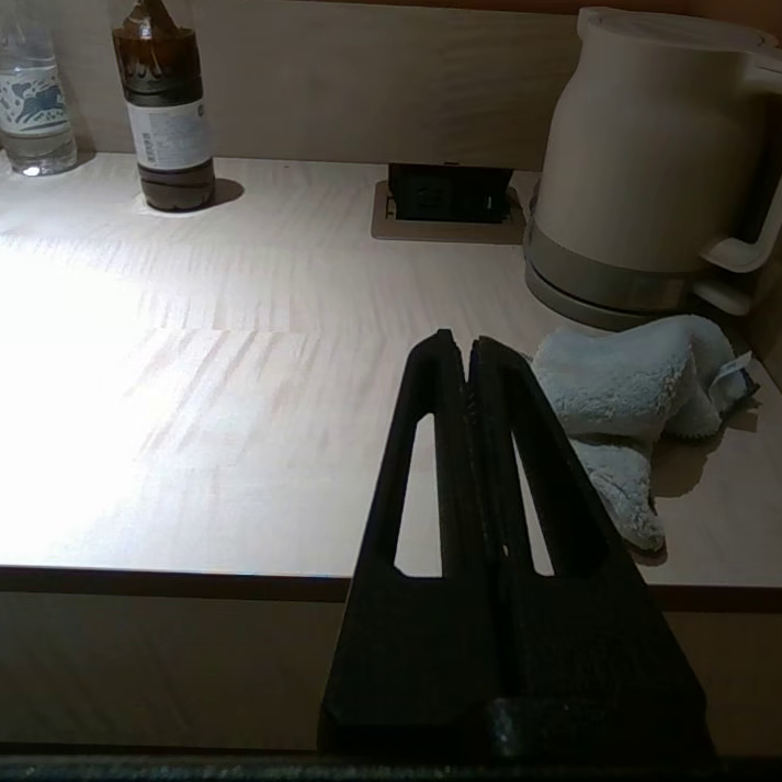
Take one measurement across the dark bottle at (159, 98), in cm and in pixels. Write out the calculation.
True size ≈ 6.0 cm
Edge pixels: (127, 105), (202, 91)
Size in pixels = √((202 − 127)² + (105 − 91)²) = 76 px
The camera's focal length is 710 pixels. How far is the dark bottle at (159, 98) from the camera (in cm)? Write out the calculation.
Depth = focal length × true size ÷ size in pixels = 710 × 6.0 ÷ 76 = 56.1 cm
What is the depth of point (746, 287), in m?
0.47
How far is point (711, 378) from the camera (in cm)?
41.4
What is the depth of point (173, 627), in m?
0.34
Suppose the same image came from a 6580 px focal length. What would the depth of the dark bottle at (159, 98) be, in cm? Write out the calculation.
Depth = focal length × true size ÷ size in pixels = 6580 × 6.0 ÷ 76 = 519.5 cm
